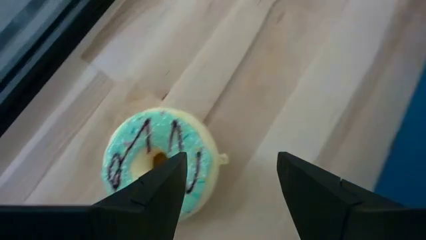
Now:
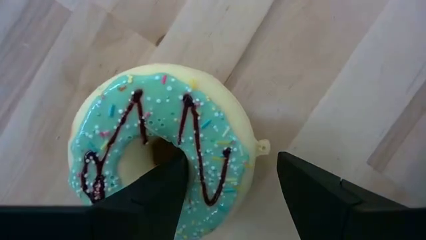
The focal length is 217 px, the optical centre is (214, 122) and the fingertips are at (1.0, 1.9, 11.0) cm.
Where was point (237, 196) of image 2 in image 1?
[206, 186]
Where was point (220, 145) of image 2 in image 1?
[194, 149]
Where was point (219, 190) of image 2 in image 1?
[194, 181]
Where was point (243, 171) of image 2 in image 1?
[209, 167]
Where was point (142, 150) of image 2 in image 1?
[147, 156]
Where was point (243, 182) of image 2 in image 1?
[210, 176]
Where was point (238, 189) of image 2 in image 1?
[207, 181]
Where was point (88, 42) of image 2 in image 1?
[123, 98]
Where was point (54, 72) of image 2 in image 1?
[101, 115]
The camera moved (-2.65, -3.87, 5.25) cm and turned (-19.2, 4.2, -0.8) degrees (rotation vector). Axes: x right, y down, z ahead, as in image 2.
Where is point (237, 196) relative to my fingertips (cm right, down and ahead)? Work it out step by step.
In image 1: (206, 186)
Lens distortion: small
Corrected for the turn = (206, 186) rotated by (19.2, -4.2, 0.8) degrees = (190, 111)
Parallax in y = 111 - 196 = -85 px
Pixels from centre = 111 - 122 = -11 px
Depth = (focal length * move down - pixels from centre * move ahead) / parallax = (217 * (-3.87) - (-11) * 5.25) / (-85) = (-839.79 - (-57.75)) / (-85) = -782.04 / (-85) = 9.2 cm
Right of the camera = (x - centre x) * depth / focal length = (237 - 214) * 9.2 / 217 = 1.0 cm
Down from the camera = (y - centre y) * depth / focal length = (196 - 122) * 9.2 / 217 = 3.1 cm
From the fingertips = (right, down, depth) - fingertips = (1.0, 3.1, 9.2) - (1.0, 1.9, 11.0) = (0.0, 1.2, -1.8) cm
Between the fingers? yes
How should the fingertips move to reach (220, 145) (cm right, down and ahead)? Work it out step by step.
In image 1: (194, 149)
Lens distortion: small
Corrected for the turn = (194, 149) rotated by (19.2, -4.2, 0.8) degrees = (177, 75)
Parallax in y = 75 - 145 = -70 px
Pixels from centre = 75 - 122 = -47 px
Depth = (focal length * move down - pixels from centre * move ahead) / parallax = (217 * (-3.87) - (-47) * 5.25) / (-70) = (-839.79 - (-246.75)) / (-70) = -593.04 / (-70) = 8.5 cm
Right of the camera = (x - centre x) * depth / focal length = (220 - 214) * 8.5 / 217 = 0.2 cm
Down from the camera = (y - centre y) * depth / focal length = (145 - 122) * 8.5 / 217 = 0.9 cm
From the fingertips = (right, down, depth) - fingertips = (0.2, 0.9, 8.5) - (1.0, 1.9, 11.0) = (-0.8, -1.0, -2.5) cm
Between the fingers? maybe
